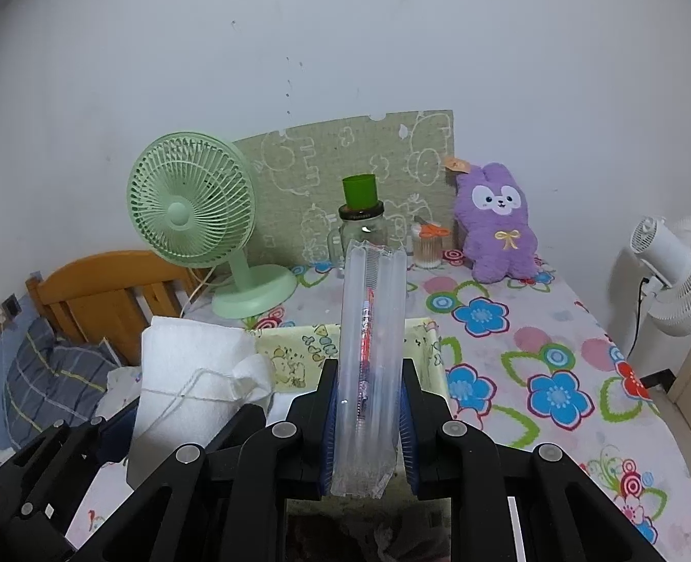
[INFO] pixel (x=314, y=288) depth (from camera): 573 millimetres
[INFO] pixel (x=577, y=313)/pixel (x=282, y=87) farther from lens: Pixel (x=282, y=87)
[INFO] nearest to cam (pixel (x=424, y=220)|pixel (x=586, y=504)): Pixel (x=586, y=504)
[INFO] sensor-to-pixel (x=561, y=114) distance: 459 millimetres
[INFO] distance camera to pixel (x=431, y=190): 579 millimetres
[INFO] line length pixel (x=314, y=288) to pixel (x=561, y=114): 613 millimetres
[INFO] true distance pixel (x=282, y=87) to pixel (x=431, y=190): 353 millimetres
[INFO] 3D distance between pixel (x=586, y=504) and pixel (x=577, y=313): 439 millimetres
